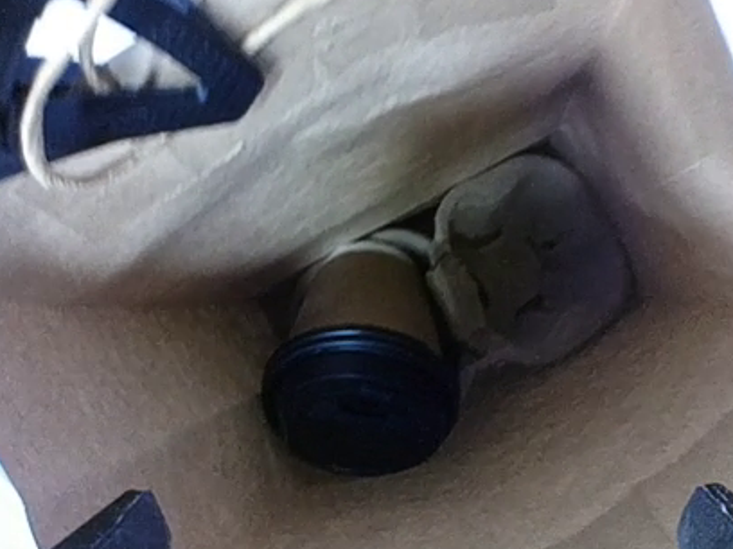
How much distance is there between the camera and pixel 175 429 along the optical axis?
8.33 inches

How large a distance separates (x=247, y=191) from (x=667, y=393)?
157mm

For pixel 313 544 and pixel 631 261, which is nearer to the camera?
pixel 313 544

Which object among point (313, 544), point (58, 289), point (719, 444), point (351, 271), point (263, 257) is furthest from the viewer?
point (351, 271)

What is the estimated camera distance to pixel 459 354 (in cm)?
32.3

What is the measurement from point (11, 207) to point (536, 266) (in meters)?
0.262

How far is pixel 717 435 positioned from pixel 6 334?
20.1 centimetres

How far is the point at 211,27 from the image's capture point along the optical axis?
12.7 centimetres

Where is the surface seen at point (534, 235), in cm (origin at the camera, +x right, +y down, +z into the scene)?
(9.1, -2.0, 32.5)

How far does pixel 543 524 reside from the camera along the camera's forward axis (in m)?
0.167

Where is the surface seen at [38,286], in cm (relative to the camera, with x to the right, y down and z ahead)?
(-9.7, 0.5, 16.6)

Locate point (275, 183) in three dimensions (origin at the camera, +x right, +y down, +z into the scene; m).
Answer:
(-0.031, -0.030, 0.205)

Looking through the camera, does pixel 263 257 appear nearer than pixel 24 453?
No

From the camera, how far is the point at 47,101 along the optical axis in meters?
0.119

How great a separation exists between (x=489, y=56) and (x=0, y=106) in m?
0.131

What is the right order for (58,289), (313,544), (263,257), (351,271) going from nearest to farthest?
(58,289) < (313,544) < (263,257) < (351,271)

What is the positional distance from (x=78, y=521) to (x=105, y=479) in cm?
2.0

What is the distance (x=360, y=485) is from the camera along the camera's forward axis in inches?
10.48

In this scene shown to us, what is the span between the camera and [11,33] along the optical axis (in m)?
0.092

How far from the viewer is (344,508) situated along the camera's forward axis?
238 millimetres

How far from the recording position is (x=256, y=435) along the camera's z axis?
26.0 centimetres

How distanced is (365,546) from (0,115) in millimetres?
171

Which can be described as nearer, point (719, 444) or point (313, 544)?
point (719, 444)
